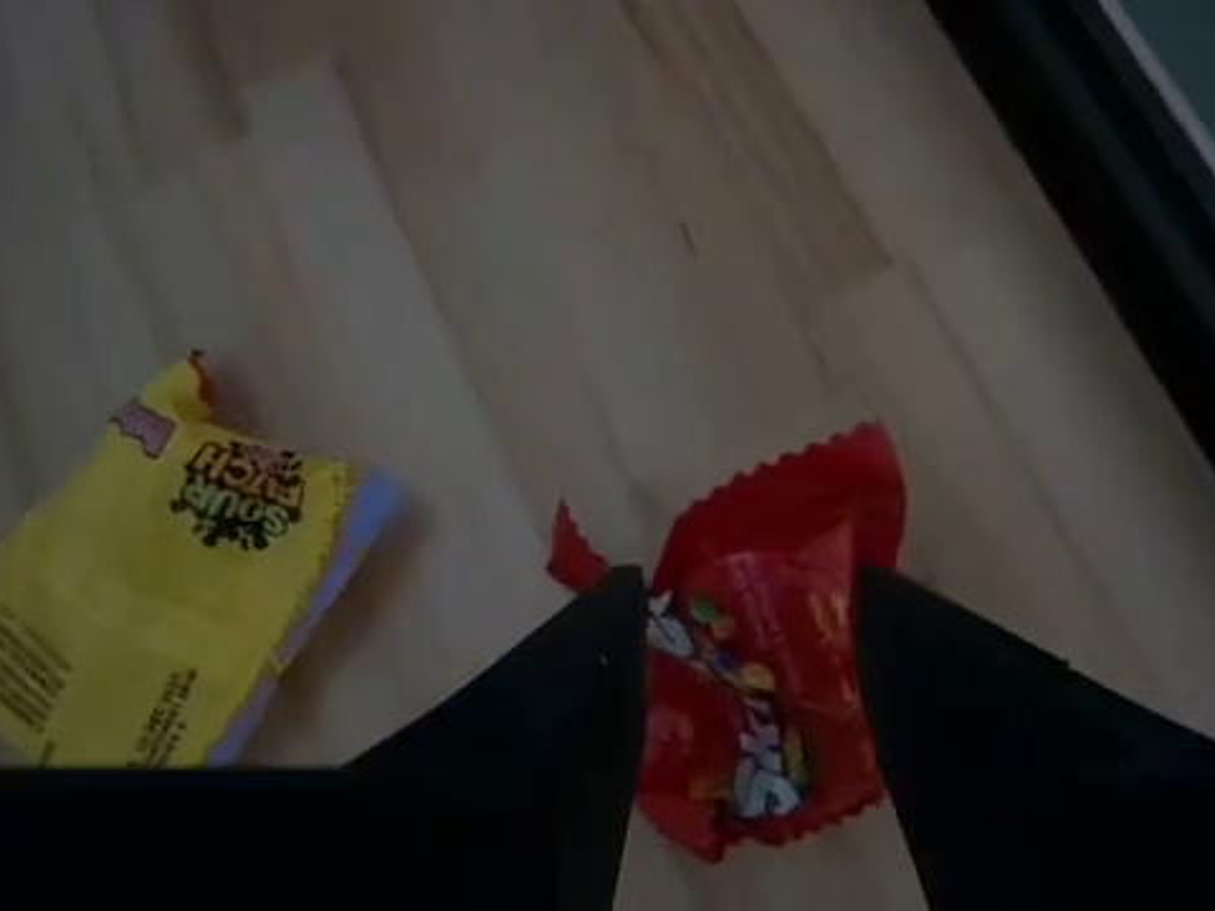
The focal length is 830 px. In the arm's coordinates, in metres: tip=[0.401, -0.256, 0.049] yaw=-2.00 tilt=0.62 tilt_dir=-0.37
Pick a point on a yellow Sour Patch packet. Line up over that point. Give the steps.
Yellow Sour Patch packet: pixel (143, 580)
Spot straight below the gripper: (751, 615)
Offset right in the image ≈ -0.115 m
Offset up in the image ≈ 0.008 m
Image right, in the arm's axes = (cos(yaw), sin(yaw)) = (cos(-2.00), sin(-2.00)) = (-0.416, -0.909)
Image up, in the arm's axes = (-sin(yaw), cos(yaw)) = (0.909, -0.416)
Move = offset right × image right + offset up × image up = -0.115 × (-0.416, -0.909) + 0.008 × (0.909, -0.416) = (0.055, 0.101) m
New position = tip + move = (0.401, -0.256) + (0.055, 0.101) = (0.456, -0.155) m
Distance to move = √(0.055² + 0.101²) = 0.115 m
Lined up already (within 0.02 m)? 0.115 ≥ 0.02, so no
